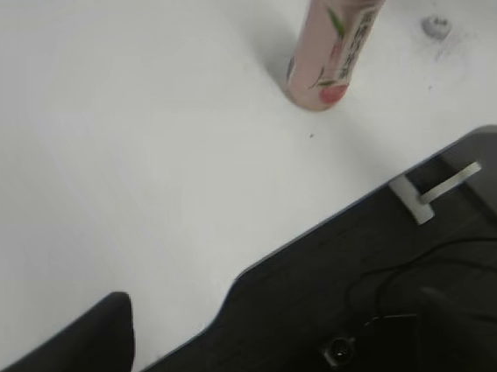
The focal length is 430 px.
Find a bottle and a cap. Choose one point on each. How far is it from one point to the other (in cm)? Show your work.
Bottle: pixel (332, 52), depth ≈ 37.9 cm
Cap: pixel (435, 26), depth ≈ 52.9 cm
Difference in the image plane ≈ 16.9 cm
Depth difference = 52.9 - 37.9 = 15.0 cm
Total distance = sqrt(difference in the image plane^2 + depth difference^2) = sqrt(16.9^2 + 15.0^2) = 22.6 cm
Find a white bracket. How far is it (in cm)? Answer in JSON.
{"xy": [415, 203], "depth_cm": 141.5}
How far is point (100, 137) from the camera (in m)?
0.41
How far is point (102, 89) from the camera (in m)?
0.44
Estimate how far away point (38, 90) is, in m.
0.43
